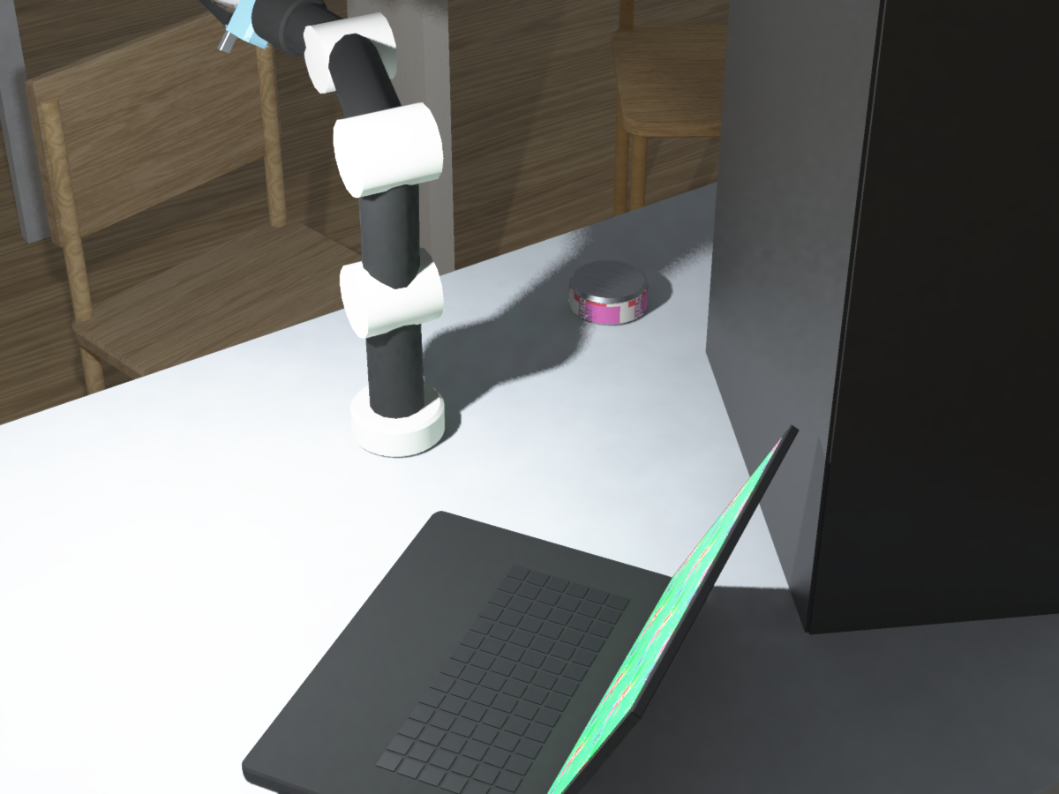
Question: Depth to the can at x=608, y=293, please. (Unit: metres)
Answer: 1.98

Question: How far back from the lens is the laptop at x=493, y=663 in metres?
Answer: 1.56

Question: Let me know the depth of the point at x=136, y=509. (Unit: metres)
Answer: 1.74

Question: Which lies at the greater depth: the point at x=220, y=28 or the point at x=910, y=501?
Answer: point at x=220, y=28

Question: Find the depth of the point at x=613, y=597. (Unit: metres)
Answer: 1.63

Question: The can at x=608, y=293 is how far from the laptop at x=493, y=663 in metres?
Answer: 0.55

